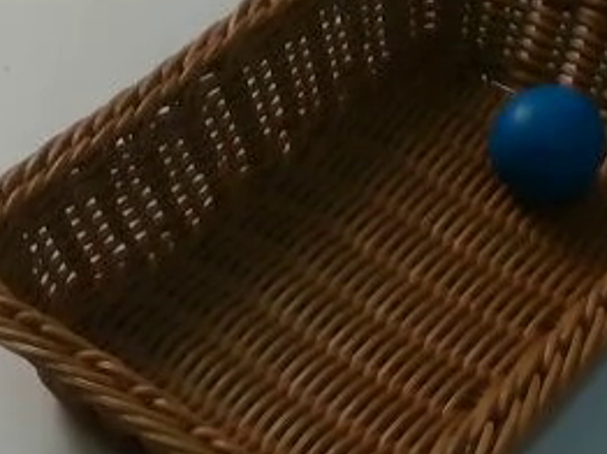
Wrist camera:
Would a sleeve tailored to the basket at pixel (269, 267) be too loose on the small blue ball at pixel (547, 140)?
Yes.
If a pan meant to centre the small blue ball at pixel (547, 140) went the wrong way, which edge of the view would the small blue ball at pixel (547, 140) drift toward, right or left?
Right.
